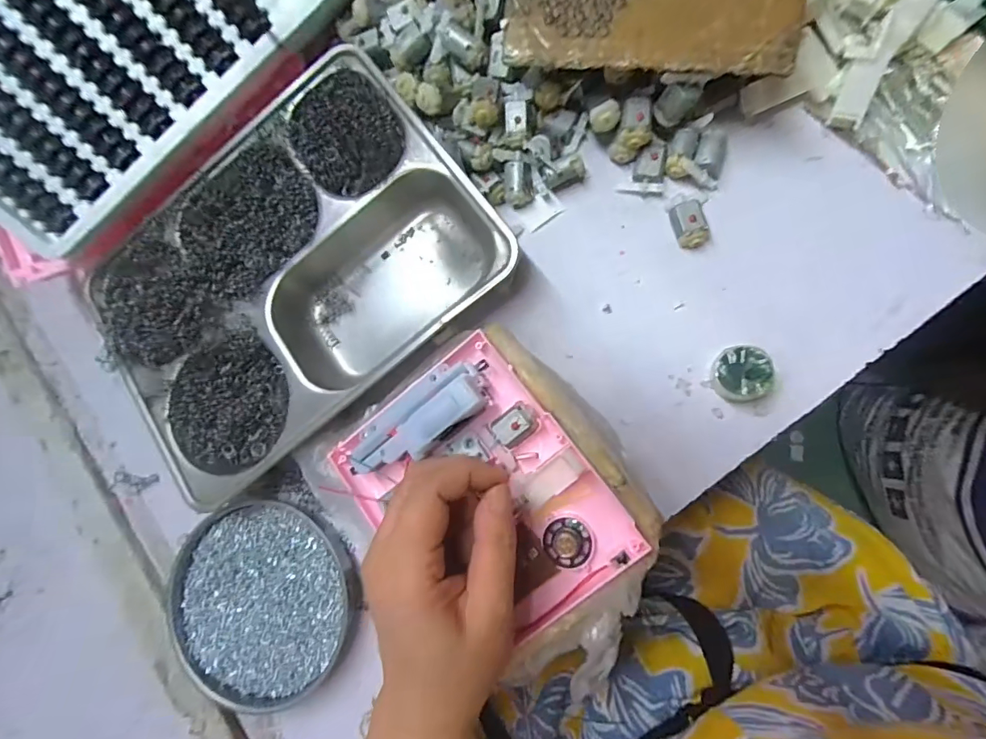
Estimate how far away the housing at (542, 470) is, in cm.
29.0
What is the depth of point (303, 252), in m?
0.322
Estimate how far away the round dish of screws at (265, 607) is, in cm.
33.8
